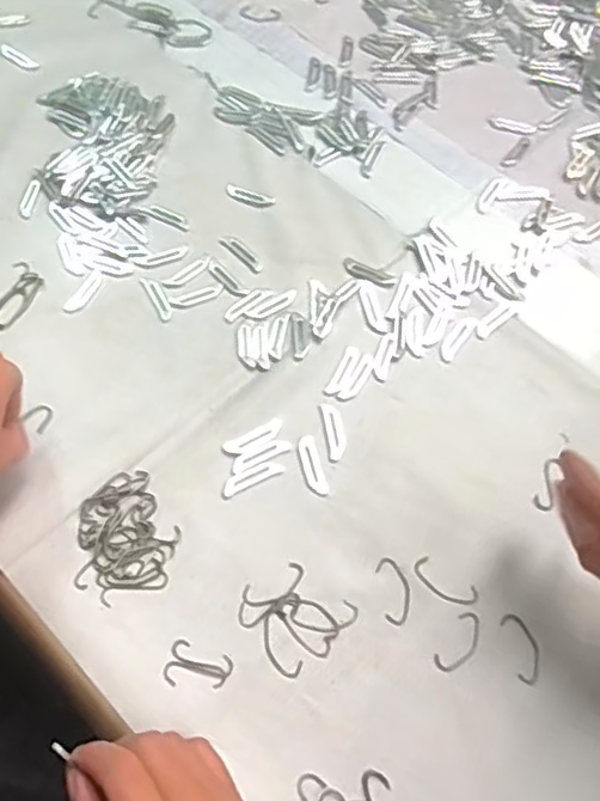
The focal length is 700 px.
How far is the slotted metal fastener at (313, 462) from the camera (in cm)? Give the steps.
Opposite edges: (302, 436), (322, 497)
Physical span: about 4.1 cm
Span in pixels = sqrt((322 - 302)^2 + (497 - 436)^2) = 64 px
Depth = focal length * physical span / span in pixels = 700 * 4.1 / 64 = 44.8 cm
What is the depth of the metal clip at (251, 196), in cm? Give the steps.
Opposite edges: (226, 189), (273, 205)
Physical span: about 4.1 cm
Span in pixels = sqrt((273 - 226)^2 + (205 - 189)^2) = 50 px
Depth = focal length * physical span / span in pixels = 700 * 4.1 / 50 = 57.4 cm
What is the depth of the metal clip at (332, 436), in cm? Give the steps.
Opposite edges: (328, 403), (339, 461)
Physical span: about 3.9 cm
Span in pixels = sqrt((339 - 328)^2 + (461 - 403)^2) = 59 px
Depth = focal length * physical span / span in pixels = 700 * 3.9 / 59 = 46.3 cm
